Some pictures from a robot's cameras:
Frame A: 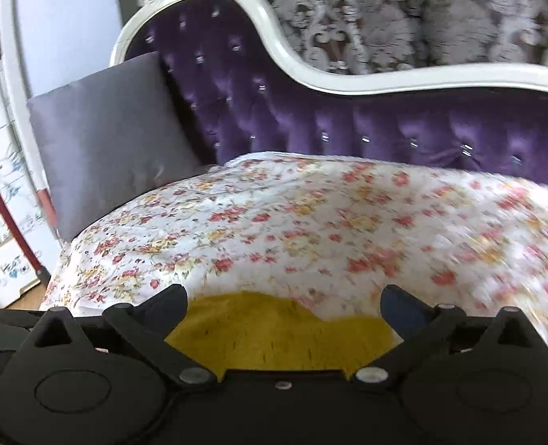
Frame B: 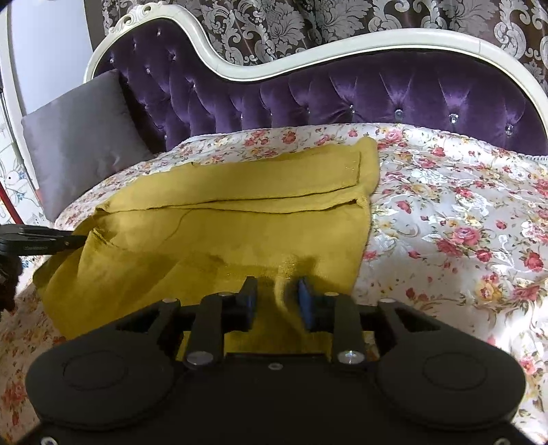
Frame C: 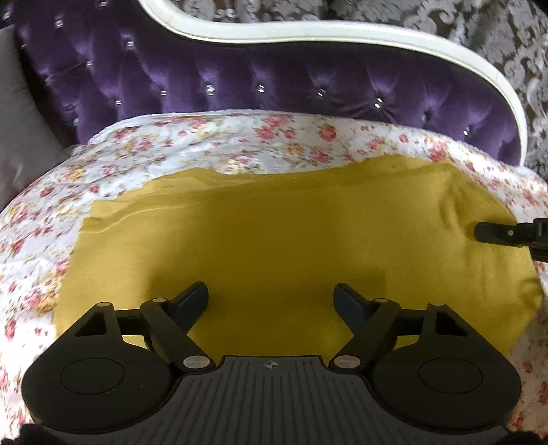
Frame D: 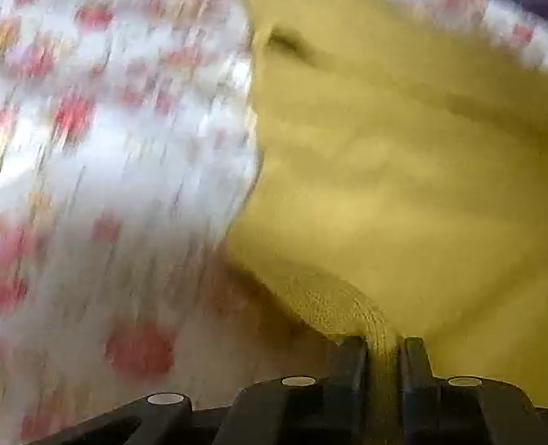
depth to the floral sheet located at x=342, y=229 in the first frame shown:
35.9 cm
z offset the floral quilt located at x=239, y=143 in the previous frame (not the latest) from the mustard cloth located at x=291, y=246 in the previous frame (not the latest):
12.6 cm
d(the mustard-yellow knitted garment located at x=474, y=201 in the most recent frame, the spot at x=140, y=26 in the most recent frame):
22.5 cm
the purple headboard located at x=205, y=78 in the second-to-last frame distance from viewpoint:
38.4 cm
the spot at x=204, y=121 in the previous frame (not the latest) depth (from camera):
35.0 cm
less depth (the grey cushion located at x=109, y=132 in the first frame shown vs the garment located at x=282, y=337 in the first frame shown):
The garment
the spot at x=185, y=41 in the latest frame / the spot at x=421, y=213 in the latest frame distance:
17.4 cm
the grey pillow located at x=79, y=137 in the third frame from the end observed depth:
51.6 cm
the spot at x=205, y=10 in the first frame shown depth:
62.1 cm
